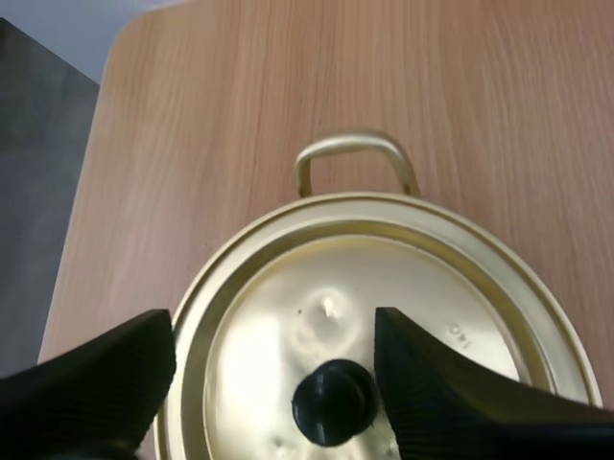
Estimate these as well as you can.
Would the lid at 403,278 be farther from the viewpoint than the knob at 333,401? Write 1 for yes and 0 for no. 1
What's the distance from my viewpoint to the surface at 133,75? approximately 33 cm
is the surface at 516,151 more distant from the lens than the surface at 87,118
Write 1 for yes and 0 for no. 0
